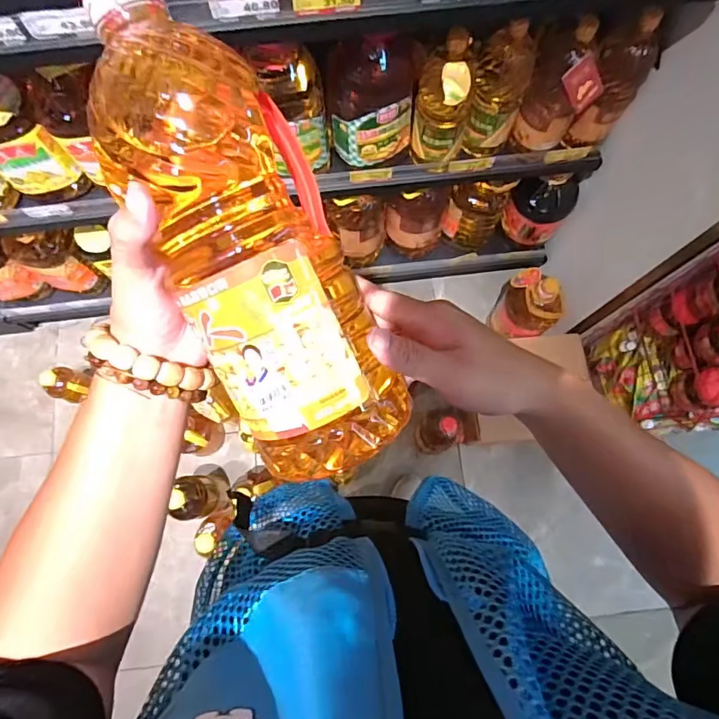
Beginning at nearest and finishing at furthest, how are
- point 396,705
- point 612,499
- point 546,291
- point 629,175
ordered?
1. point 396,705
2. point 612,499
3. point 629,175
4. point 546,291

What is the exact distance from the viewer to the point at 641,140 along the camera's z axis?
0.975 meters

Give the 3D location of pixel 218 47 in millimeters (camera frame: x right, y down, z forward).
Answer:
(-72, -160, 245)

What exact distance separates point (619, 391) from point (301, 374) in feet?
3.819

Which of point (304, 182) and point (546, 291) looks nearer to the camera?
point (304, 182)

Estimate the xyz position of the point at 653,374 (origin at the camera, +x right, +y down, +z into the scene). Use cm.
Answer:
(66.9, 3.5, 109.0)

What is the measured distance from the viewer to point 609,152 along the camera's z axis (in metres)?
1.072

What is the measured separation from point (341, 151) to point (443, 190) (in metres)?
0.312

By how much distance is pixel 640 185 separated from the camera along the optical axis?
1.003 meters

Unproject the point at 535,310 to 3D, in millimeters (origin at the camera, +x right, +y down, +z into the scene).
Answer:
(448, -126, 1217)

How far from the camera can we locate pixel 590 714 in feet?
0.751

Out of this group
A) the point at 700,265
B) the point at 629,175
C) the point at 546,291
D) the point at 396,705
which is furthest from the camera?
the point at 546,291

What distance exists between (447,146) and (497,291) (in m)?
0.690

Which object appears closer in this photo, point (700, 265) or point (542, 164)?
point (700, 265)

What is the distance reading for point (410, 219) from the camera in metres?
1.254

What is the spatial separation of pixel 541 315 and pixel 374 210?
50.5 centimetres

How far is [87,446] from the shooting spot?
30.9 cm

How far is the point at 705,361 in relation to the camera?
0.924m

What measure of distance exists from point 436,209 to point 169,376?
1.088 m

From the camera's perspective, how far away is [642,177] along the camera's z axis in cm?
99.2

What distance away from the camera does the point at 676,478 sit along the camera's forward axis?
31.0 cm

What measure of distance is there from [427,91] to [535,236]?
0.555 metres

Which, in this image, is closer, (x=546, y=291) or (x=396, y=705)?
(x=396, y=705)
